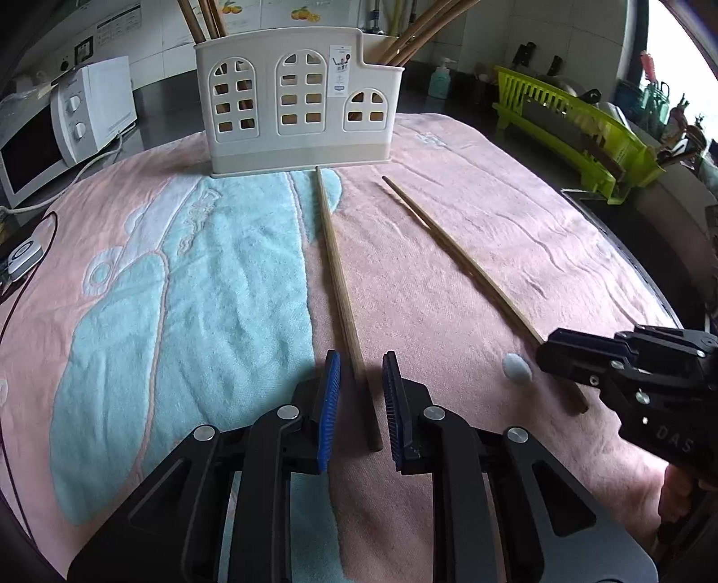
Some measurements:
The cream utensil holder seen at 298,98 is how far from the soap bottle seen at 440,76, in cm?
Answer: 82.1 centimetres
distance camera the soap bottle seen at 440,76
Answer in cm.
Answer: 70.8 centimetres
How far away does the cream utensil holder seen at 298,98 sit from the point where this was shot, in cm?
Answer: 19.7 centimetres
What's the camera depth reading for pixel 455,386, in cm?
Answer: 12.5 centimetres
